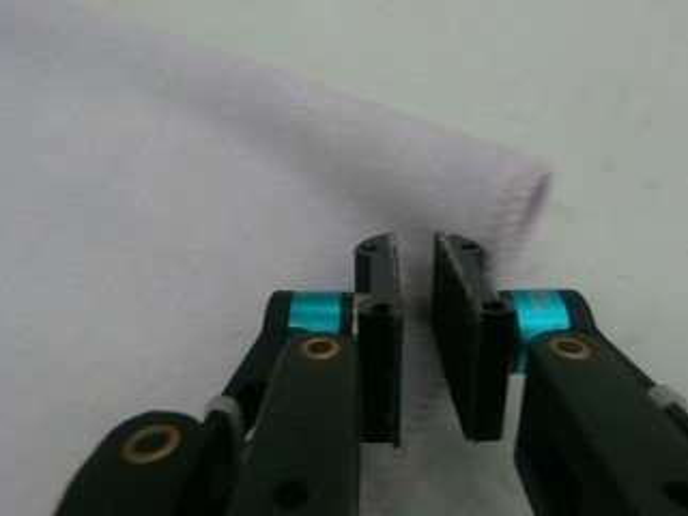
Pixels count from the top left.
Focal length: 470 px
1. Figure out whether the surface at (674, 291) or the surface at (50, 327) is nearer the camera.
the surface at (674, 291)
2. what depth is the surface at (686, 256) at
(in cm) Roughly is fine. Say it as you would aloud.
eleven centimetres
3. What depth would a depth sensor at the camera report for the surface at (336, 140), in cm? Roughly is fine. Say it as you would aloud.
thirteen centimetres
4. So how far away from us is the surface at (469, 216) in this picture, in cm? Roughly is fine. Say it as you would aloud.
ten centimetres
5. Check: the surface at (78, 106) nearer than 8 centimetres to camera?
no
